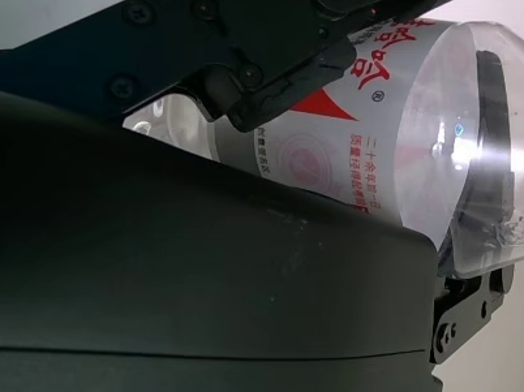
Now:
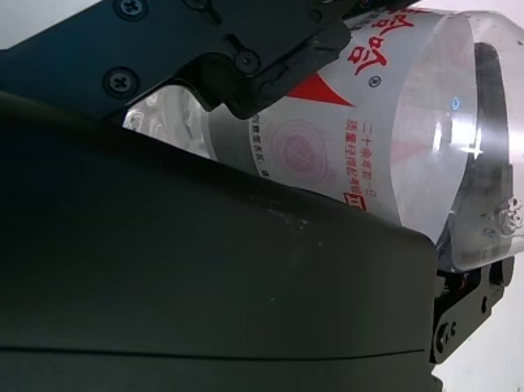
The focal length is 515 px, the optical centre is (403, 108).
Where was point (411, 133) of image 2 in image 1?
moved
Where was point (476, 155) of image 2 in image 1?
moved
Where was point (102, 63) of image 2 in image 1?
on the gripper
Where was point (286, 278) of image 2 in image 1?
on the gripper
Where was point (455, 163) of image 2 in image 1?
moved
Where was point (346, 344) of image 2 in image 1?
on the gripper
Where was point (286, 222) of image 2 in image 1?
on the gripper
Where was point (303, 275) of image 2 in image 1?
on the gripper
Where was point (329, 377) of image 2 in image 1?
on the gripper
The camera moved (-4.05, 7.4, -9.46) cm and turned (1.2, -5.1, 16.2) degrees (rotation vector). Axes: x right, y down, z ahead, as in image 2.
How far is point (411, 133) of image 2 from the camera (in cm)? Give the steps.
Match in image 1: it moved, so can't triangulate
Estimated depth ~ 9.8 cm
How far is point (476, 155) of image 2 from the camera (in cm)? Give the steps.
Match in image 1: it moved, so can't triangulate
Estimated depth ~ 10.2 cm
